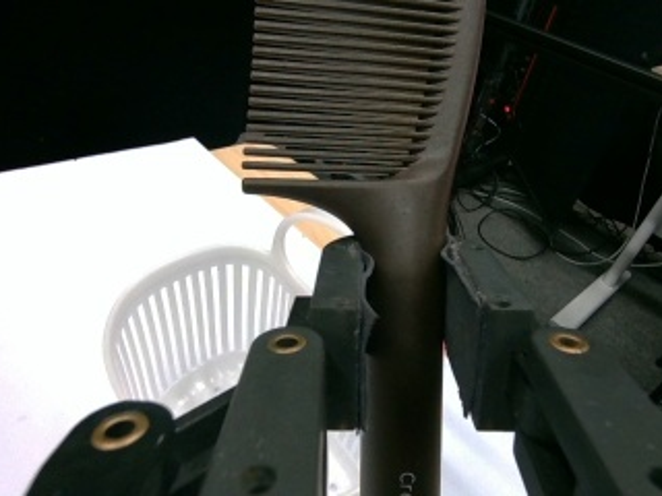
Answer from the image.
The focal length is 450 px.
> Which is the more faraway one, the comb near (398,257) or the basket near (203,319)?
The basket.
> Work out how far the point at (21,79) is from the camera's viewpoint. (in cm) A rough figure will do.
66 centimeters.
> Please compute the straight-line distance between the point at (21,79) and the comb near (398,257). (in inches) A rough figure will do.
30 inches.
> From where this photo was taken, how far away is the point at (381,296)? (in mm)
92 millimeters.
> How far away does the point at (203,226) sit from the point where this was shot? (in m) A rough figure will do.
0.40 meters.
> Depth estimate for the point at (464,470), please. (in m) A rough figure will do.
0.26 meters.
